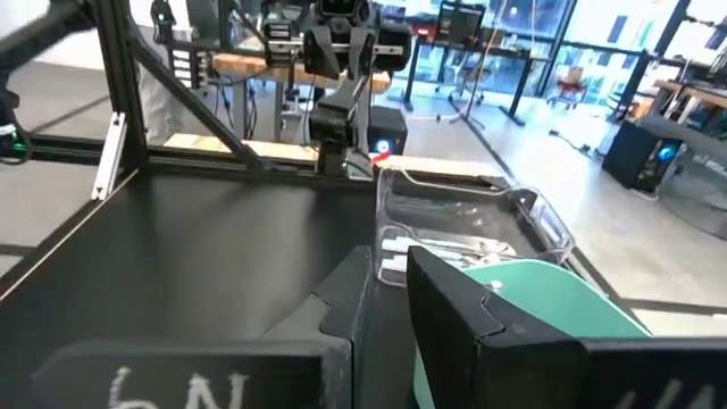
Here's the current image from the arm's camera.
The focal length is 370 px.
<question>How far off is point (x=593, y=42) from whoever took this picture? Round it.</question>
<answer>Approx. 4.10 m.</answer>
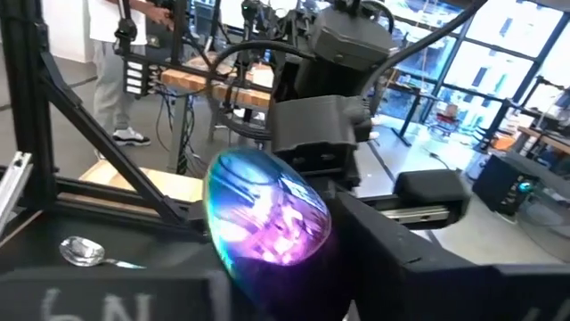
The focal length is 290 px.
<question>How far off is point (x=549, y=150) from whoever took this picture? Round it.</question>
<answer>Approx. 2.96 m.</answer>
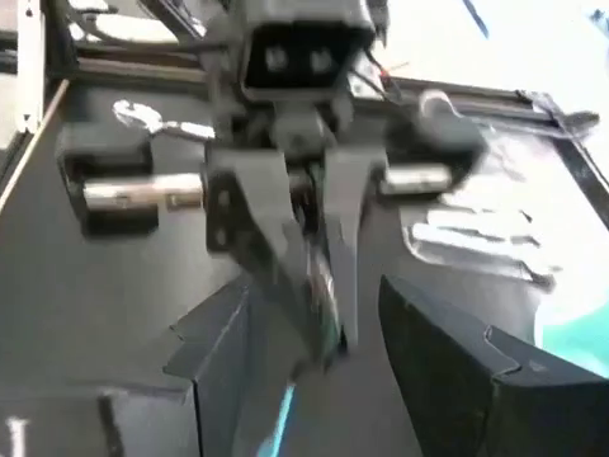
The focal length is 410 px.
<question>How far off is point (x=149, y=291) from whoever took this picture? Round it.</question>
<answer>Approx. 0.37 m.</answer>
